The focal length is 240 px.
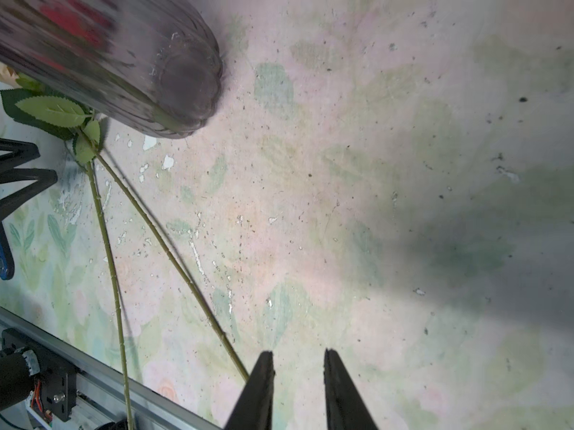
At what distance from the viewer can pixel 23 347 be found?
362mm

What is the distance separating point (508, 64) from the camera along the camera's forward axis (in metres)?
0.131

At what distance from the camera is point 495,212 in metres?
0.132

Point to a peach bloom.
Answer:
(2, 72)

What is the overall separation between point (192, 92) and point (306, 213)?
0.126 meters

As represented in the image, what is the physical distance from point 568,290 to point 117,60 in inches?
11.04

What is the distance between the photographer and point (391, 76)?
6.17 inches

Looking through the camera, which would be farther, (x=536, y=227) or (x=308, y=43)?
(x=308, y=43)

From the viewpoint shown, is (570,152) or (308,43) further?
(308,43)

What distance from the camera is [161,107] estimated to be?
18.8 centimetres

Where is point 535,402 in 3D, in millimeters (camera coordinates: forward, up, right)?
(122, -96, 135)

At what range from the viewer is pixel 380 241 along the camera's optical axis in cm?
15.9

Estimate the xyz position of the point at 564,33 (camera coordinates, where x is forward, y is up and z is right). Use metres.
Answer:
(0.121, 0.086, 0.140)

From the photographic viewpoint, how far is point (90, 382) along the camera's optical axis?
30.6 cm

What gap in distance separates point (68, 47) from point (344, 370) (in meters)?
0.204

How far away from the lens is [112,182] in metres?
0.287

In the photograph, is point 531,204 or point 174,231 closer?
point 531,204

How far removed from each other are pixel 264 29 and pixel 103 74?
11.8 cm
